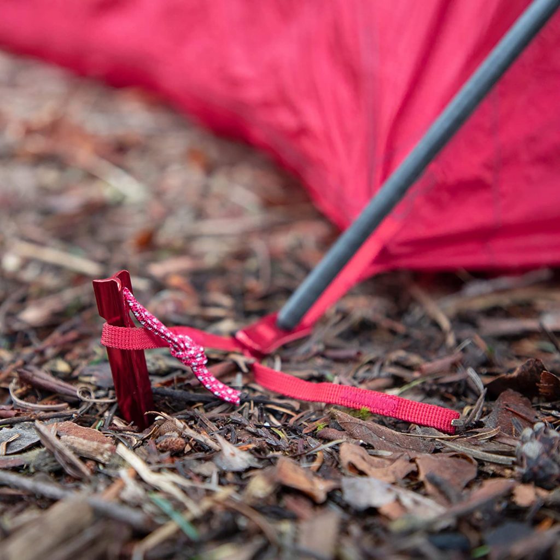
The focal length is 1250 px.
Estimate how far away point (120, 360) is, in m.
0.469
